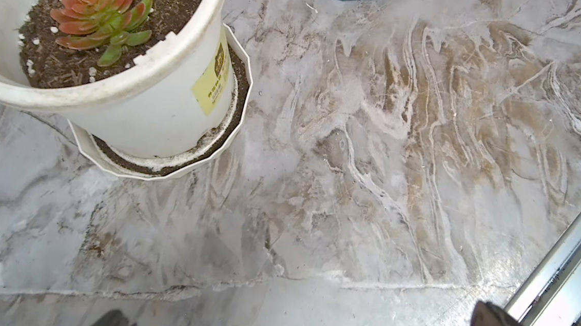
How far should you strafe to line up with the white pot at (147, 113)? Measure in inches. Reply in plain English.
The arm's lateral step to align the jaws with the white pot at (147, 113) is 4.0 in to the left.
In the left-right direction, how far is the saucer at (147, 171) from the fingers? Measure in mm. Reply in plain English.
Lining my fingers up with the saucer at (147, 171) takes a sideways move of 135 mm to the left.
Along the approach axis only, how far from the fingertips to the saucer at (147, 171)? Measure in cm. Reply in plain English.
The forward distance from the fingertips along the approach axis to the saucer at (147, 171) is 18.9 cm.
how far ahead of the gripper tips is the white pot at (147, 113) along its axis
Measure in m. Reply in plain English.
The forward offset of the white pot at (147, 113) from the gripper's fingertips along the gripper's pointing direction is 0.142 m.
